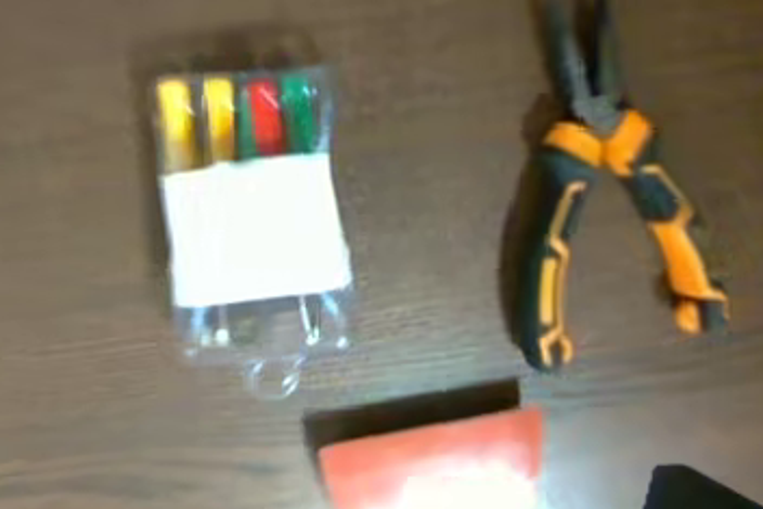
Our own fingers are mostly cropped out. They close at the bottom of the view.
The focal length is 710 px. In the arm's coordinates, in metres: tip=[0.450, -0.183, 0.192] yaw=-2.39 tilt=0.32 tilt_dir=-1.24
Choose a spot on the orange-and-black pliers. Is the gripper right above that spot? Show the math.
Orange-and-black pliers: pixel (599, 137)
Going straight down, the gripper lands at: (238, 275)
Offset right in the picture ≈ 0.146 m
Offset up in the picture ≈ 0.051 m
Picture right, in the arm's axes = (cos(yaw), sin(yaw)) = (cos(-2.39), sin(-2.39)) = (-0.731, -0.683)
Picture up, in the arm's axes = (-sin(yaw), cos(yaw)) = (0.683, -0.731)
Move = offset right × picture right + offset up × picture up = 0.146 × (-0.731, -0.683) + 0.051 × (0.683, -0.731) = (-0.072, -0.137) m
Goal = tip + move = (0.450, -0.183) + (-0.072, -0.137) = (0.378, -0.320) m
Distance to move = √((-0.072)² + (-0.137)²) = 0.155 m
Lined up (within 0.02 m)? 0.155 ≥ 0.02, so no
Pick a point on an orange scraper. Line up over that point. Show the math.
Orange scraper: pixel (430, 481)
Going straight down, the gripper lands at: (238, 275)
Offset right in the picture ≈ 0.082 m
Offset up in the picture ≈ -0.096 m
Picture right, in the arm's axes = (cos(yaw), sin(yaw)) = (cos(-2.39), sin(-2.39)) = (-0.731, -0.683)
Picture up, in the arm's axes = (-sin(yaw), cos(yaw)) = (0.683, -0.731)
Move = offset right × picture right + offset up × picture up = 0.082 × (-0.731, -0.683) + (-0.096) × (0.683, -0.731) = (-0.126, 0.014) m
Goal = tip + move = (0.450, -0.183) + (-0.126, 0.014) = (0.324, -0.169) m
Distance to move = √((-0.126)² + 0.014²) = 0.127 m
Lined up to begin with (within 0.02 m)? 0.127 ≥ 0.02, so no
